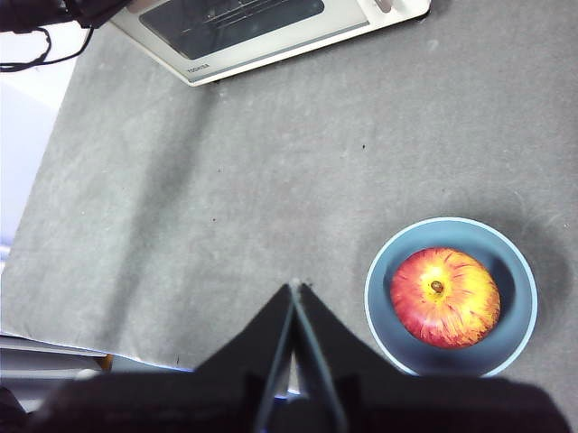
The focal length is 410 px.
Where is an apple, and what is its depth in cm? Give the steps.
Pixel: (444, 299)
Edges: (410, 332), (479, 263)
Span in the image = √((479 − 410)² + (332 − 263)²) = 98 px
Actual span ≈ 6.9 cm
Distance from the camera = focal length × actual span ÷ span in the image = 410 × 6.9 ÷ 98 = 28.9 cm
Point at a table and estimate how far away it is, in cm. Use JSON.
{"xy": [225, 198], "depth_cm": 53.7}
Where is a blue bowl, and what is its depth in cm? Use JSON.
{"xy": [519, 299], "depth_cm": 29.2}
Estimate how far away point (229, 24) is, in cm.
48.4
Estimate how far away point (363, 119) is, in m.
0.46
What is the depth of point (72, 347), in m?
0.62
